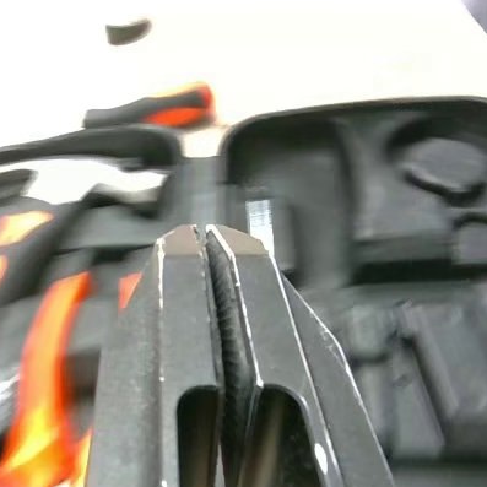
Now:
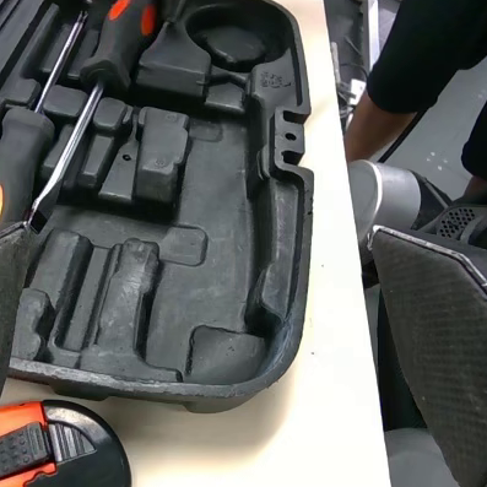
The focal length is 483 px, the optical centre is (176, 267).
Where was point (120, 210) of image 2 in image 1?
[423, 464]
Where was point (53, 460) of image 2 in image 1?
out of view
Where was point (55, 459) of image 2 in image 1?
out of view
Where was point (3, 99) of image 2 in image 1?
hidden
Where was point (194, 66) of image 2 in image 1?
[426, 222]
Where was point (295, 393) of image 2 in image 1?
out of view
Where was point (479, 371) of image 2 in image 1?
on the gripper
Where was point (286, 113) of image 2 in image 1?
out of view
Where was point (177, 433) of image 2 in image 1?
out of view
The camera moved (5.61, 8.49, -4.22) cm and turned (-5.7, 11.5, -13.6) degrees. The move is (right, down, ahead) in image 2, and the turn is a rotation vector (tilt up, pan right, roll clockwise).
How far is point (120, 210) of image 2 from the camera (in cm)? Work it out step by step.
In image 1: (423, 464)
Lens distortion: small
With the camera's turn undone = (423, 464) rotated by (5.7, -11.5, 13.6) degrees = (264, 435)
Parallax in y = 435 - 210 = 225 px
Pixels from centre = 435 - 267 = 168 px
Depth = (focal length × move down - pixels from centre × move ahead) / parallax = (483 × 8.49 - 168 × (-4.22)) / 225 = (4100.67 - (-708.96)) / 225 = 4809.63 / 225 = 21.4 cm
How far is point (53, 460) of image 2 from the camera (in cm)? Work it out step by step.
In image 1: out of view, so can't triangulate
Depth by eye ≈ 14.7 cm
